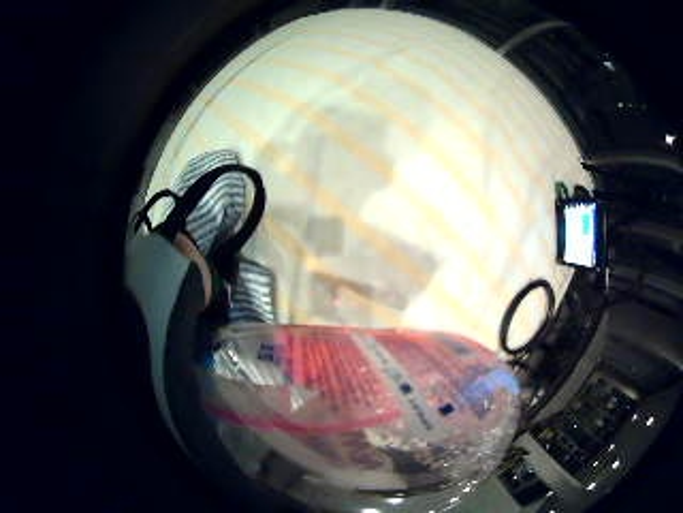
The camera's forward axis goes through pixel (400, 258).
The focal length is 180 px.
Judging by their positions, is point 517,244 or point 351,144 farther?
point 517,244

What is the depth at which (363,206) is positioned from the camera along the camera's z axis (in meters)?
0.18

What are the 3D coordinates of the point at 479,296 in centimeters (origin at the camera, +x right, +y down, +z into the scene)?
(11.3, 5.4, 23.2)

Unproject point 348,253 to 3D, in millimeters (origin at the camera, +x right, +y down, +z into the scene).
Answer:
(-57, -6, 187)

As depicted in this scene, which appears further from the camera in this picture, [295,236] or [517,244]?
[517,244]

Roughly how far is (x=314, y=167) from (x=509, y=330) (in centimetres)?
38.7

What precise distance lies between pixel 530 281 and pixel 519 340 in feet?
0.45

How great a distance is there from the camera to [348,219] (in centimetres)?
18.1

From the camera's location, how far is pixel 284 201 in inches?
6.38

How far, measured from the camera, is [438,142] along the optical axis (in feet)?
0.60

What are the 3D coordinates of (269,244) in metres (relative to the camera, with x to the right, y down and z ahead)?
(-0.151, -0.016, 0.166)

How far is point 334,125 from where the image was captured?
0.509 ft

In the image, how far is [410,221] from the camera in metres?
0.19

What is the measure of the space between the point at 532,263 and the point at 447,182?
0.21m

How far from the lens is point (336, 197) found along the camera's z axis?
17.4 centimetres

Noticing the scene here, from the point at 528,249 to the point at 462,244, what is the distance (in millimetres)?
135

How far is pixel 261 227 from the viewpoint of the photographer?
0.16 meters

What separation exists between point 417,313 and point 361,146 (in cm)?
21.1

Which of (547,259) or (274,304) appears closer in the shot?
(274,304)

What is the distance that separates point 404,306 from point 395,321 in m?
0.02

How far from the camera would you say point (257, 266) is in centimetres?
16.0
